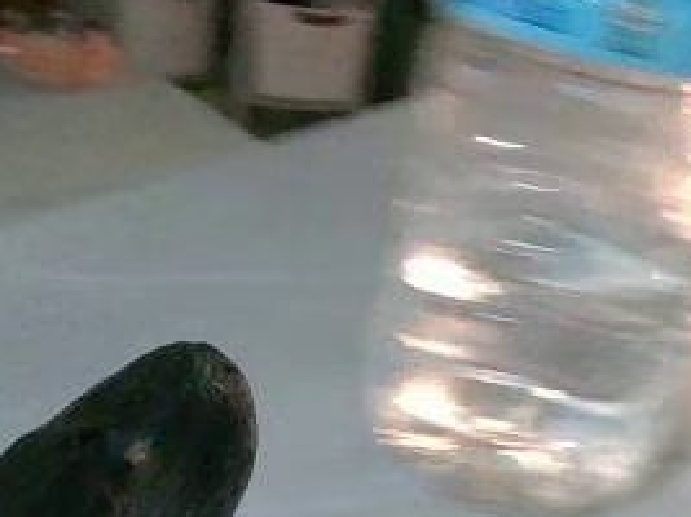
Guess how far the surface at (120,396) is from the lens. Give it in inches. 3.4 in
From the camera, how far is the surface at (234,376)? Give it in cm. 10.0 cm
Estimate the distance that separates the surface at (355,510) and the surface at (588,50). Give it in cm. 9.7 cm
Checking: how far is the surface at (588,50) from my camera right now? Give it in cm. 16.1 cm
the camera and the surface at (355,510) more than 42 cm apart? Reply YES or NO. NO
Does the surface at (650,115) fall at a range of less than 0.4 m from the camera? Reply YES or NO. YES
